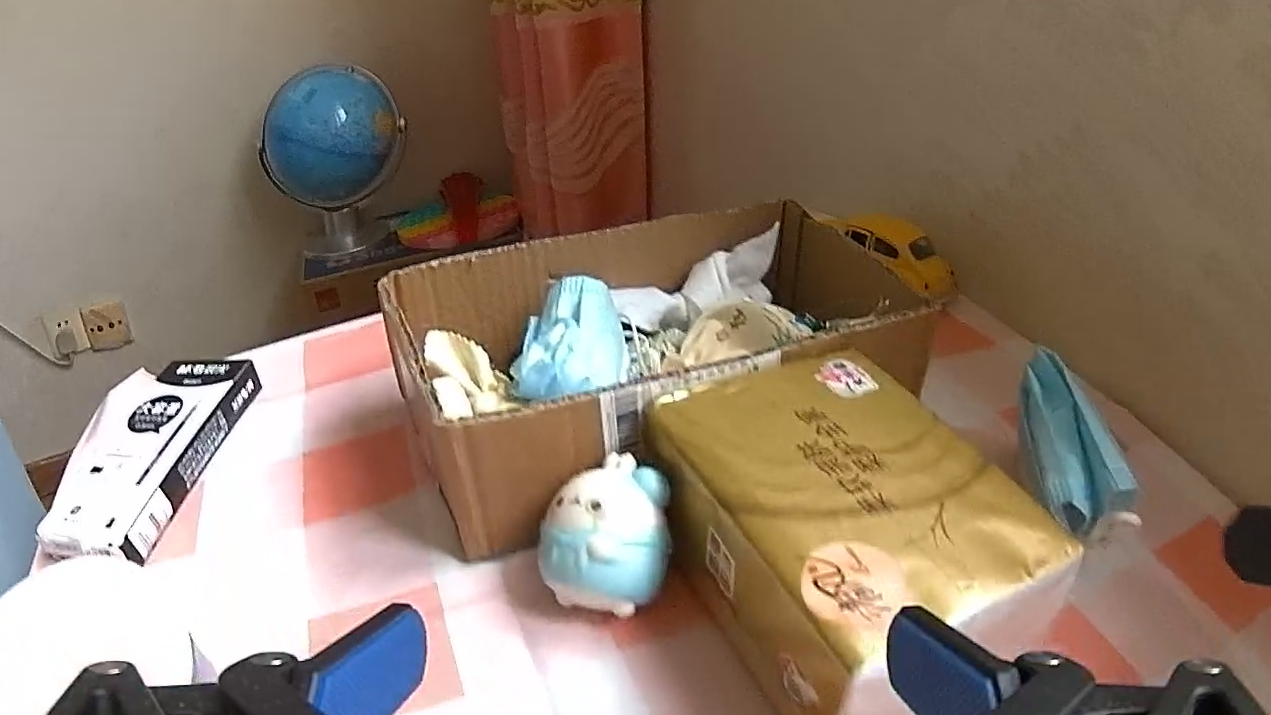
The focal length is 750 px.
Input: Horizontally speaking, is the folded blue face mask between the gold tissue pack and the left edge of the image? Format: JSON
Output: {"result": "no"}
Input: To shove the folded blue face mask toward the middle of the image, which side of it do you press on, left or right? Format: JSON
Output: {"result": "right"}
